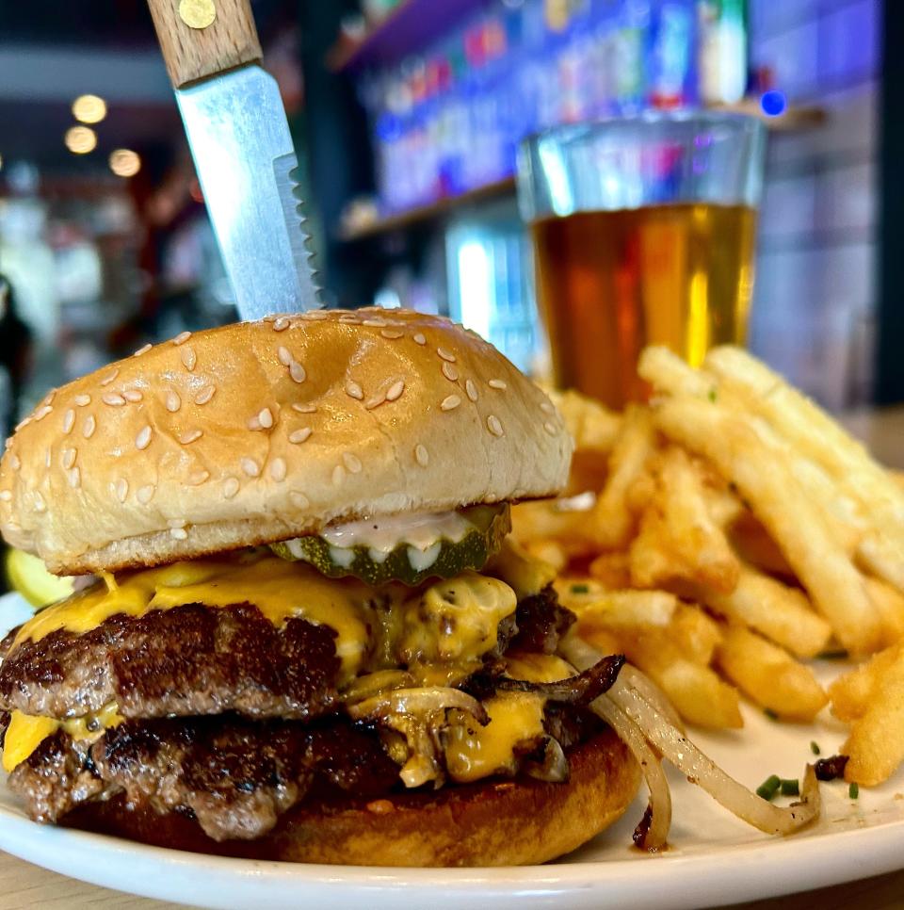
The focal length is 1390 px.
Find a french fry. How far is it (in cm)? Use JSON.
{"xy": [779, 514], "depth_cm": 33.6}
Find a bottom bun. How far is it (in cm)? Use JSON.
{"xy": [416, 820], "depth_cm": 25.4}
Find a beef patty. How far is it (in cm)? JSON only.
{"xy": [226, 767], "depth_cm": 25.4}
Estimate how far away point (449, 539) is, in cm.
27.6
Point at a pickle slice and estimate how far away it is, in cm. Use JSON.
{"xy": [406, 554], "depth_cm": 27.2}
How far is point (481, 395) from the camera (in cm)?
28.7
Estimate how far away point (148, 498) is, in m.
0.267
